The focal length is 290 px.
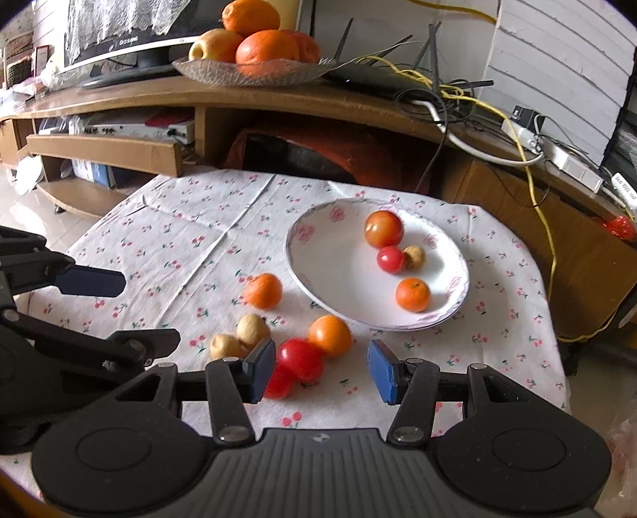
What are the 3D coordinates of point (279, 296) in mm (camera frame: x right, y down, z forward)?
(-35, 17, 250)

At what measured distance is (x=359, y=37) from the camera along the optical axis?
526 millimetres

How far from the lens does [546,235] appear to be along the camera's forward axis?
0.350m

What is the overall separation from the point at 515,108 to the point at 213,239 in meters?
0.647

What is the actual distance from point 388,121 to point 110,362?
370mm

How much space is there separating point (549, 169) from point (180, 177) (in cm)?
56.7

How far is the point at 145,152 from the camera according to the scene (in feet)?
1.269

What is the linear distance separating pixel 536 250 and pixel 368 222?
0.952ft

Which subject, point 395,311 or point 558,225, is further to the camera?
point 558,225

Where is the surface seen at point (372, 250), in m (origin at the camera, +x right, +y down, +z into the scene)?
(0.057, -0.029, 0.318)

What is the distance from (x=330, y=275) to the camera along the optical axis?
28.5 cm

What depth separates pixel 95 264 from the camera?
0.858ft

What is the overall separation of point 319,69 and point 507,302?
37.7cm

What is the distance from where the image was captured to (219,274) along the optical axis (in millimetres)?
281

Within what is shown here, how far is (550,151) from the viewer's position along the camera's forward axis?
15.74 inches

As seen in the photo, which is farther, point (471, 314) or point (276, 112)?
point (276, 112)

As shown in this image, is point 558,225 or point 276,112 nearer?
point 558,225

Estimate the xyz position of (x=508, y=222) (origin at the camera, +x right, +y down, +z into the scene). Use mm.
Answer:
(278, -81, 370)

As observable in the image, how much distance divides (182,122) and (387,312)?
43.6 centimetres

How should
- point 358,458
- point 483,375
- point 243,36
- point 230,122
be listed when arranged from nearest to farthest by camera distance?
point 358,458 < point 483,375 < point 243,36 < point 230,122

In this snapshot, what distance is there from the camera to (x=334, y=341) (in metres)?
0.216

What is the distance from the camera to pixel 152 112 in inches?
17.52

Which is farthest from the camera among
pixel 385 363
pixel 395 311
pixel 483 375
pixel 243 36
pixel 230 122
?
pixel 230 122
